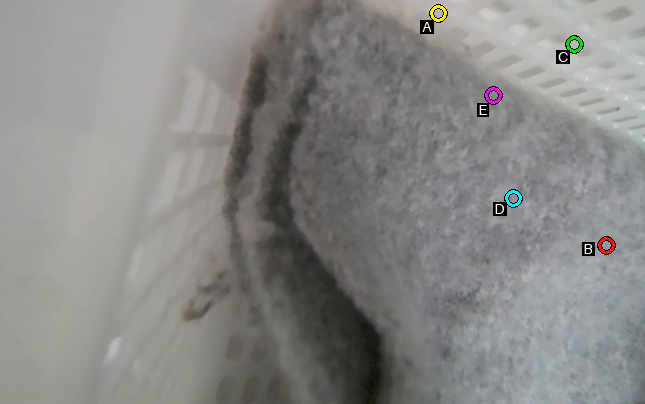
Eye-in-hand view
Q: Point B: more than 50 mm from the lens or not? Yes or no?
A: yes
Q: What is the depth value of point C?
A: 79 mm
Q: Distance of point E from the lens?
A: 90 mm
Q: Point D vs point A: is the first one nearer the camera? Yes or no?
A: no
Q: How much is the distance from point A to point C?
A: 36 mm
